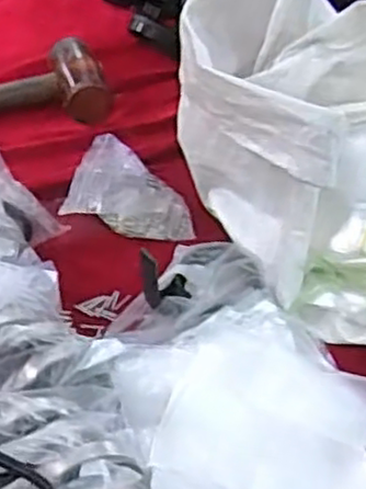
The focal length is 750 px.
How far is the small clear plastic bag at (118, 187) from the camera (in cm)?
74.3
